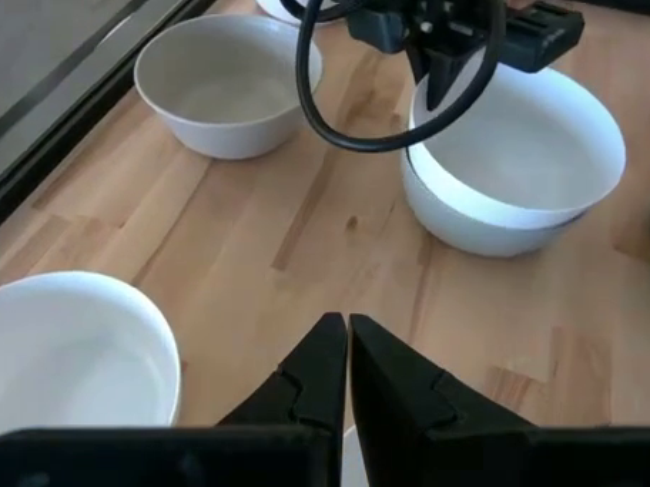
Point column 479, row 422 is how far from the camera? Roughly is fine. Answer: 6 cm.
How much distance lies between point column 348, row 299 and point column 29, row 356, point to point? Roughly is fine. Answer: 23 cm.
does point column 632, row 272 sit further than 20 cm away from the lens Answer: Yes.
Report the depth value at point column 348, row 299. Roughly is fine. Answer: 36 cm.
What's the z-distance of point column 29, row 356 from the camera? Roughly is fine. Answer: 30 cm.
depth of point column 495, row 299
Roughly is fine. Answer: 36 cm.
